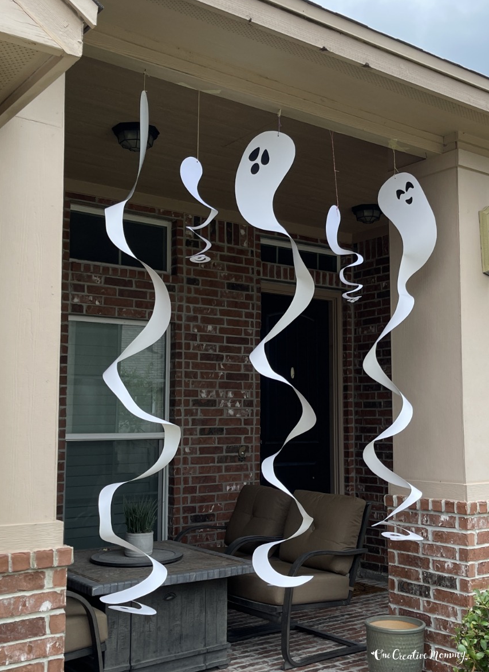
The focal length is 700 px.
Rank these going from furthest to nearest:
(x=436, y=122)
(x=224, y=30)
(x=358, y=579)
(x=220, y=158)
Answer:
(x=358, y=579)
(x=220, y=158)
(x=436, y=122)
(x=224, y=30)

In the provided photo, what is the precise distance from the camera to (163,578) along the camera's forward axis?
236 centimetres

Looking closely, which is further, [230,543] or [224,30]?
[230,543]

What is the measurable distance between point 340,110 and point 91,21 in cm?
167

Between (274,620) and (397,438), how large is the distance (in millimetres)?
1218

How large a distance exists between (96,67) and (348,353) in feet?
12.0

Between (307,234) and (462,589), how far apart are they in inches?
140

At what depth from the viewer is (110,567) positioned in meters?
3.67

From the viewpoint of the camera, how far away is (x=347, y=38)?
2720mm

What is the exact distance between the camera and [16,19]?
5.34 feet

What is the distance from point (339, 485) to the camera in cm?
614

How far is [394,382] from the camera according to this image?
3.67 meters

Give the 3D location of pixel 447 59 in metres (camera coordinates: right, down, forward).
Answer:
(0.87, -1.19, 3.03)

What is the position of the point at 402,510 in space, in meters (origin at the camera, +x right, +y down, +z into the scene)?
(0.72, 0.80, 3.21)

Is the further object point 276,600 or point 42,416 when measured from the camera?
point 276,600

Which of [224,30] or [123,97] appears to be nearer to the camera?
[224,30]

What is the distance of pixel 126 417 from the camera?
506 cm

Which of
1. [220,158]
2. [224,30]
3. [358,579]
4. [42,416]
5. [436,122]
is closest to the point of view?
[42,416]

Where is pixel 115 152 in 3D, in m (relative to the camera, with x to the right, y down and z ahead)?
(-0.80, -1.14, 4.38)

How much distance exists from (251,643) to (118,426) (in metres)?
1.75

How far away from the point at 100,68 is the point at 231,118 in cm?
83

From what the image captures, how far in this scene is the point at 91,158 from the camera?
4.50 metres

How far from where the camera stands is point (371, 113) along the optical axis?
10.9 ft
